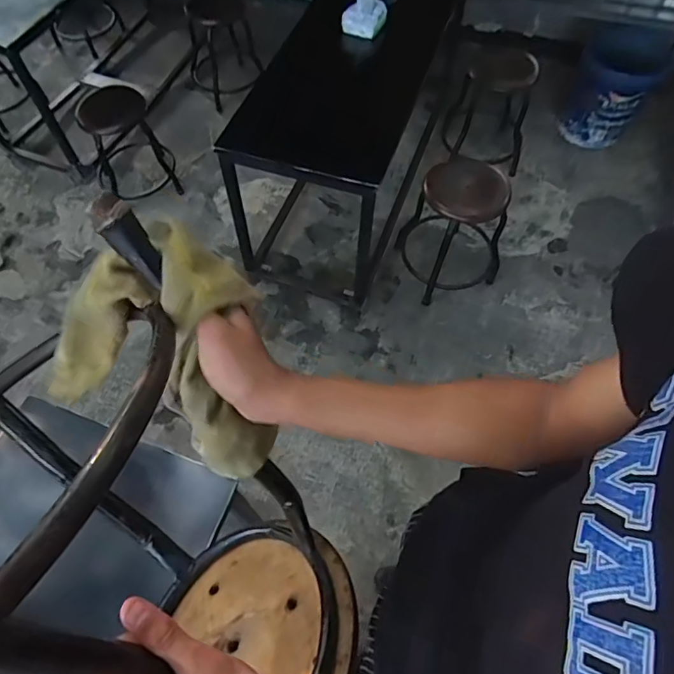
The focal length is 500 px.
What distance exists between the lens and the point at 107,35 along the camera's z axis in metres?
2.334

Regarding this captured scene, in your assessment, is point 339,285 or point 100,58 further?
point 100,58

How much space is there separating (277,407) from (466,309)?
1.467 metres

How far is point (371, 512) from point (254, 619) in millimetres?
1017

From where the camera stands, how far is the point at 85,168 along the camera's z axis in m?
1.969

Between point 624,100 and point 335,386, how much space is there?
86.84 inches

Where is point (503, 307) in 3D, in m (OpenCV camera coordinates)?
(0.569, -0.106, 1.766)

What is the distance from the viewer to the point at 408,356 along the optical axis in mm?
1695

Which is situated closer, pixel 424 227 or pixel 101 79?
pixel 424 227

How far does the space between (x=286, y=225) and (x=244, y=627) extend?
165.1 centimetres

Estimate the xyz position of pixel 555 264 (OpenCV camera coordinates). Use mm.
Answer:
(801, -270, 1894)

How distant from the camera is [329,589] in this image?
0.477 m

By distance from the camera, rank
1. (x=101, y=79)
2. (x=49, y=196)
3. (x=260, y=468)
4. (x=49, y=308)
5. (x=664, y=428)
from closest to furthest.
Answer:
(x=664, y=428)
(x=260, y=468)
(x=49, y=308)
(x=49, y=196)
(x=101, y=79)

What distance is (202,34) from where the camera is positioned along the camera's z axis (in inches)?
80.43

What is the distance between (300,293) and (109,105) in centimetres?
92.2

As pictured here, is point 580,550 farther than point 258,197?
No

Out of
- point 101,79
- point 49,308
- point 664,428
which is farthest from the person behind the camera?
point 101,79

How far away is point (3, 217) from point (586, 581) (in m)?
2.293

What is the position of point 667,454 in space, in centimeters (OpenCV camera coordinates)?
(15.3, 5.4, 24.7)

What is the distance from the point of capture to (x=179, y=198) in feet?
6.573

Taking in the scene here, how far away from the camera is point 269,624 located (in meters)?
0.484

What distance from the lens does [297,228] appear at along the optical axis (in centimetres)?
194.8

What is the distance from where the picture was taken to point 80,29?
228.5 cm
